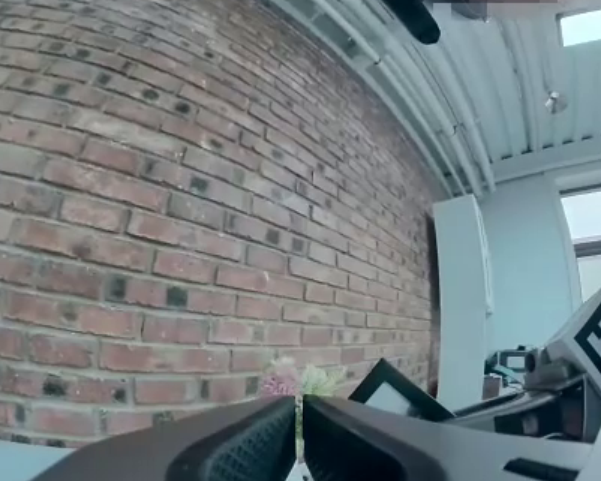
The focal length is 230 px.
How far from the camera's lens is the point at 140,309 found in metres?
0.339

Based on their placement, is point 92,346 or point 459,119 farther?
point 459,119

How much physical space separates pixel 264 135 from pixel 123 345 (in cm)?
61.4

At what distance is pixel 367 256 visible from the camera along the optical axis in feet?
2.795

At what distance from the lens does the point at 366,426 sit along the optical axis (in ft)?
0.185

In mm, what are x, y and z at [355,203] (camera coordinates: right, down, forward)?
(212, -147, 873)

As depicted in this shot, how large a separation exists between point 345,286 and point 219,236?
434 mm

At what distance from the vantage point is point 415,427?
0.052 m

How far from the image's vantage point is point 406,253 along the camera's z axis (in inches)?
43.89

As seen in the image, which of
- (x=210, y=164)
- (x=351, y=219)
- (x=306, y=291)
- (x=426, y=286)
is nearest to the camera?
(x=210, y=164)

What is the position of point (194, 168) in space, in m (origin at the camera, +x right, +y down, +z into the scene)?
(-0.230, -0.164, 0.476)

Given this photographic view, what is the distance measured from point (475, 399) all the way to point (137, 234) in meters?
1.563

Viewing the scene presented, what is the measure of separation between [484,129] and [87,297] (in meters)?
2.900

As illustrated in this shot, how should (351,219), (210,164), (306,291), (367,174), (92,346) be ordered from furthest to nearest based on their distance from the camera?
1. (367,174)
2. (351,219)
3. (306,291)
4. (210,164)
5. (92,346)

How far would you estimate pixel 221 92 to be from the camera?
57.3cm

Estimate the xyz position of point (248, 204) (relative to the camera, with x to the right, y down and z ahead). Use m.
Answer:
(-0.126, -0.089, 0.549)

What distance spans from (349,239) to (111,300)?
70.1 centimetres

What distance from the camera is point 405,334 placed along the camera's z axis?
956 mm

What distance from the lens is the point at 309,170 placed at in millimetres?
732

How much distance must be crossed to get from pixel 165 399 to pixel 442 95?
2.191 metres

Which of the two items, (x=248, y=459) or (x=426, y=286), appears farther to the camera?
(x=426, y=286)

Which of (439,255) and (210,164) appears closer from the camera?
(210,164)

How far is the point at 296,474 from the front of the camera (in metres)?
0.252
